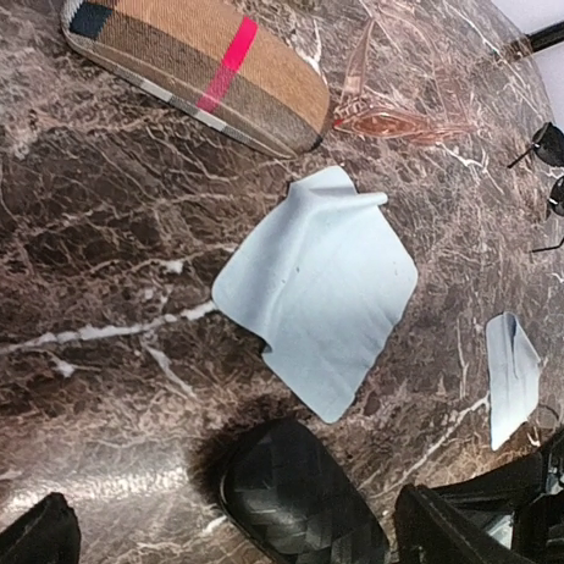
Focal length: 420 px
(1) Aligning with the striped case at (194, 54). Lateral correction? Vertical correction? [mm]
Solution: Move the gripper 20 mm to the left and 120 mm up.
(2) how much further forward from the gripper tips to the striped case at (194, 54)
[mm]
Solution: Looks like 148 mm.
